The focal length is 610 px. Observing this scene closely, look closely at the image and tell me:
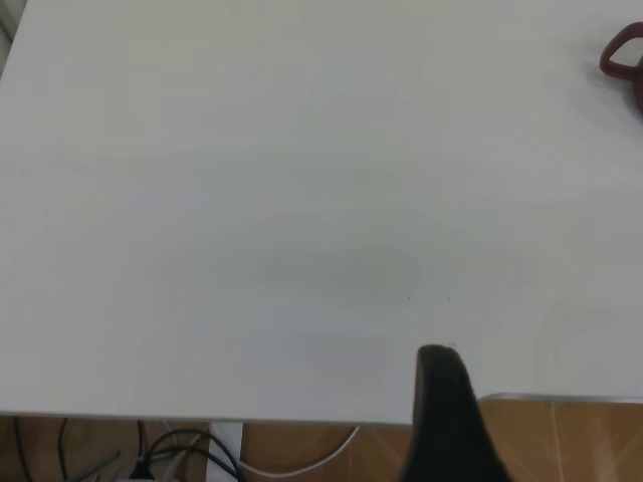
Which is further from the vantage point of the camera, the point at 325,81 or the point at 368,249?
the point at 325,81

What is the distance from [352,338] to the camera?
491 millimetres

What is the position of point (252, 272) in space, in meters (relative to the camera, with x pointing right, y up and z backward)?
(-0.064, -0.021, -0.516)

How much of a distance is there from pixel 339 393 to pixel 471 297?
0.437 feet

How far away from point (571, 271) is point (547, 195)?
0.073 meters

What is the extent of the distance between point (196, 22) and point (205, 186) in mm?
194

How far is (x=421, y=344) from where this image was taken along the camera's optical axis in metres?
0.487

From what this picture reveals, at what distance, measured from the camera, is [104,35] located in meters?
0.628

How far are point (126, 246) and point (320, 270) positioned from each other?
0.169 metres

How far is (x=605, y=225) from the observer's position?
0.527m

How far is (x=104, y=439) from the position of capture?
140.2 cm

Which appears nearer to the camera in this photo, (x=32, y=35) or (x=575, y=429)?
(x=32, y=35)

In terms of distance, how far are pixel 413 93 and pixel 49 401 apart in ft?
1.353

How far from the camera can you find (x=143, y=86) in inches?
23.61

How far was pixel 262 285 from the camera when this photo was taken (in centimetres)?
51.1

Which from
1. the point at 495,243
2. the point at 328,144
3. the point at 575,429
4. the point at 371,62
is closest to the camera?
the point at 495,243

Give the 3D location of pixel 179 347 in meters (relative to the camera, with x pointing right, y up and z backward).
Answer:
(-0.118, -0.079, -0.491)

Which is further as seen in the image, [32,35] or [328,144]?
[32,35]

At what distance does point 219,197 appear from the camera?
0.547m

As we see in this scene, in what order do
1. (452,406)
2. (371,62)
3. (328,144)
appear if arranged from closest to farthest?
(452,406) < (328,144) < (371,62)

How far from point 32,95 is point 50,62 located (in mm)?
42

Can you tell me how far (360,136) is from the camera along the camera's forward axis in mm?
571

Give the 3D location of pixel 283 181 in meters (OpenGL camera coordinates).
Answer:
(-0.040, 0.060, -0.553)
